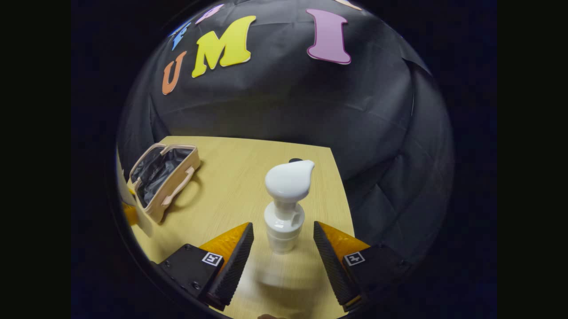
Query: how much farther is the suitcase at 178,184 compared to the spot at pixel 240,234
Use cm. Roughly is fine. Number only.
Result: 22
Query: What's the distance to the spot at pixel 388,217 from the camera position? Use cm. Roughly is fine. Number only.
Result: 64
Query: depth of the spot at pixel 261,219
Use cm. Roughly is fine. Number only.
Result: 31
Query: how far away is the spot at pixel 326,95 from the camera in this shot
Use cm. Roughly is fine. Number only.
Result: 47
